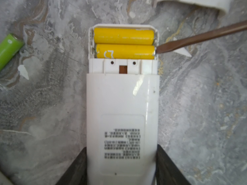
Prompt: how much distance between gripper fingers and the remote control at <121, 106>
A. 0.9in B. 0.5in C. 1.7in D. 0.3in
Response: C. 1.7in

